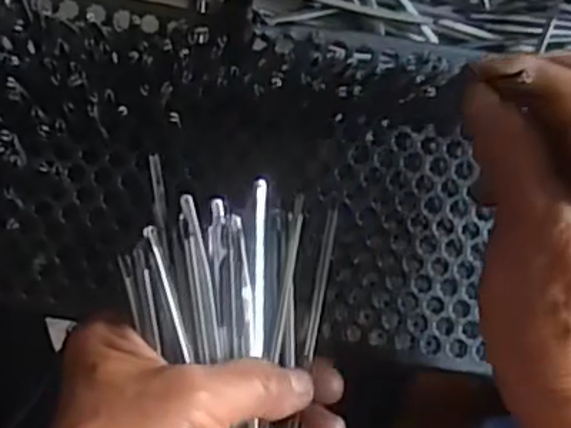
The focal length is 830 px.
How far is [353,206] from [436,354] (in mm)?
76

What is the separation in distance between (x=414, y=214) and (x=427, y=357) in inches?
2.53

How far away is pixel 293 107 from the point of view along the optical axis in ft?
1.228

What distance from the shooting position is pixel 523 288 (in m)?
0.291

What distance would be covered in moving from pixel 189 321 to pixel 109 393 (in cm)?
4.1

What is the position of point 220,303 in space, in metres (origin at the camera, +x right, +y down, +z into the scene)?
(-0.025, 0.033, 0.305)

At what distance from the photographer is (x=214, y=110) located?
1.216 feet

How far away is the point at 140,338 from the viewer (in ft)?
0.965

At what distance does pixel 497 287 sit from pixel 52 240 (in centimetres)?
18.7

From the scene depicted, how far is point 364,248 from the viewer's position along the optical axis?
0.379m

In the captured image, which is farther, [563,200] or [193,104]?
[193,104]

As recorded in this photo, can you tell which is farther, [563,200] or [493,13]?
[493,13]

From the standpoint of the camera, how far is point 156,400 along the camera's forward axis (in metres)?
0.268

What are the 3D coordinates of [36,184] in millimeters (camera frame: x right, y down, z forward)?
(-110, -13, 355)

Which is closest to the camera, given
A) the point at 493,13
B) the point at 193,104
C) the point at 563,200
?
the point at 563,200

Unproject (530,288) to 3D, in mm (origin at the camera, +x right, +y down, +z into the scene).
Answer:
(81, 26, 290)

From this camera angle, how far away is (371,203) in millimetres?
382

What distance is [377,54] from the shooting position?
46.9 centimetres

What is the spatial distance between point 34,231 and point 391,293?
0.161m

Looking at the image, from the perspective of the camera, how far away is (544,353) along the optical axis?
295 millimetres

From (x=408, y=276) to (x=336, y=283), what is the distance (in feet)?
0.112

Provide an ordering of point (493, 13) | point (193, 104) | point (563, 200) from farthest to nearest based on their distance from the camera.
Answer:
point (493, 13) > point (193, 104) > point (563, 200)
